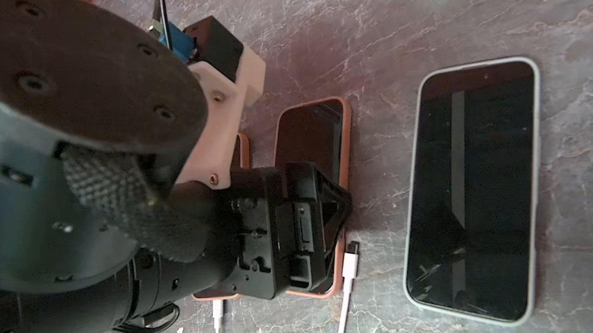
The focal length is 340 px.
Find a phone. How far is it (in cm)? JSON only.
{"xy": [469, 264], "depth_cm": 20.5}
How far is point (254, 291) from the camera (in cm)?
18.8
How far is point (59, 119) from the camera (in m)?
0.079
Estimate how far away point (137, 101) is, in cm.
9.8
